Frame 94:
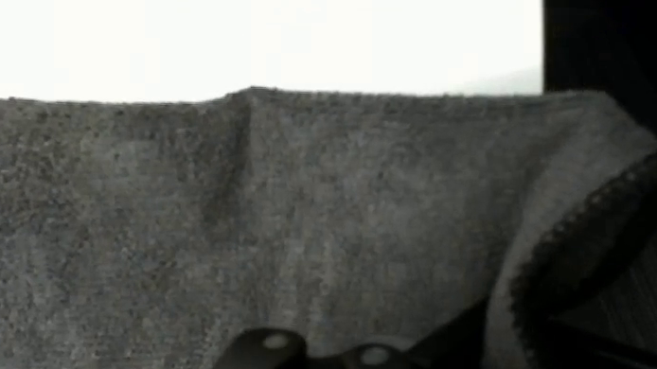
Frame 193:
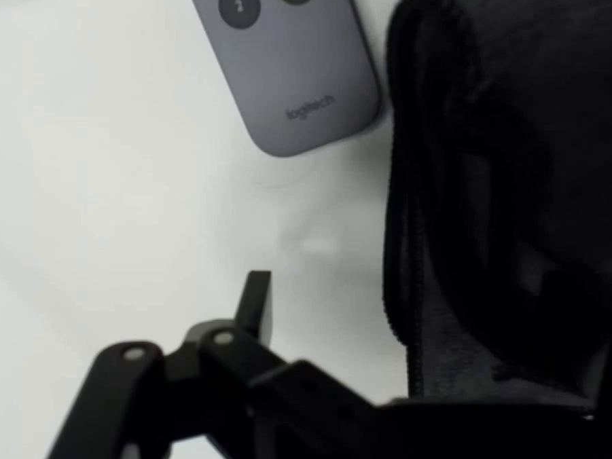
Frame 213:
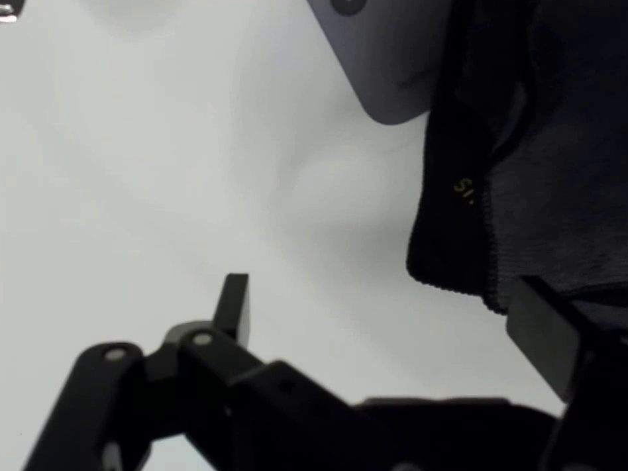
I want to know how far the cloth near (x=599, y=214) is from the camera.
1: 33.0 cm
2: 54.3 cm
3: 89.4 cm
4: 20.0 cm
4

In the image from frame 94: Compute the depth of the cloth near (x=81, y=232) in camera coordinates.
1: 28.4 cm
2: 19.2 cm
2

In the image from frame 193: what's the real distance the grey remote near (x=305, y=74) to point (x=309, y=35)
1.2 cm.

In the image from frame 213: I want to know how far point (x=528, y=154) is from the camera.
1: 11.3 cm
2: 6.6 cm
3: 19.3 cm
3

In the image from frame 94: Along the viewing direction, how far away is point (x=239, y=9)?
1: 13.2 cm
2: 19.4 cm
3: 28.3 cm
2

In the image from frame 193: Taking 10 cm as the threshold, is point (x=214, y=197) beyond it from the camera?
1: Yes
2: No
1

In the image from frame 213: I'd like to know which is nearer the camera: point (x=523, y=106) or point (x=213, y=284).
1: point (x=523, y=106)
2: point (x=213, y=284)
1

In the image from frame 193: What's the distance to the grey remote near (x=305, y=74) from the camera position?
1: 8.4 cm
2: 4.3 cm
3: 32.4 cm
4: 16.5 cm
4

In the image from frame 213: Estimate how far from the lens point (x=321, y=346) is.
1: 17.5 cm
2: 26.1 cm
2

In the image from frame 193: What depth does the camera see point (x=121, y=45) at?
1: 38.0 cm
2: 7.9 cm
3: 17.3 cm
3

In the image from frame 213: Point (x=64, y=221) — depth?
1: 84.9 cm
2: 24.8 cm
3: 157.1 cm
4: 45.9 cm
2

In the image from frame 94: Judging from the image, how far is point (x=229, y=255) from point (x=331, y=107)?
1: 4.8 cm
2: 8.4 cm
1

